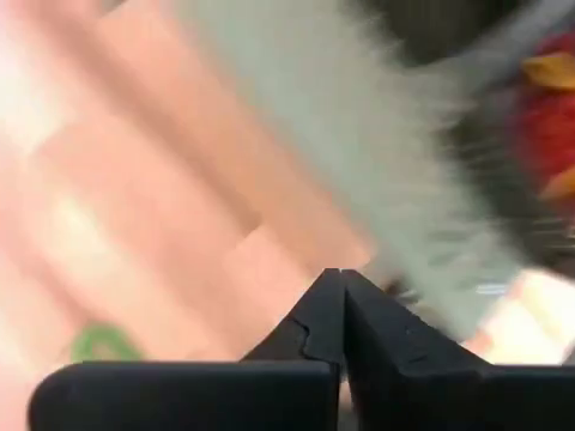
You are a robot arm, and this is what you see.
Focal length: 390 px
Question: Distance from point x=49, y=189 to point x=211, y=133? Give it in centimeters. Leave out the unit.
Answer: 12.4

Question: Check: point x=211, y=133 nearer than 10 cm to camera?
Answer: no

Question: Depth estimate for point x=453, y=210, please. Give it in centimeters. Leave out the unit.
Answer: 35.6

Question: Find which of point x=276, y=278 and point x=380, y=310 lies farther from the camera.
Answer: point x=276, y=278

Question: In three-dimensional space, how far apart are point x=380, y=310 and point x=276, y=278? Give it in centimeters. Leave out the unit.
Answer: 24.4

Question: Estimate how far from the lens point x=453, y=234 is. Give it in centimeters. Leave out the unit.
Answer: 34.6

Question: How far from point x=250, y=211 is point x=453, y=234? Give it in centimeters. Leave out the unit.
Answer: 18.5

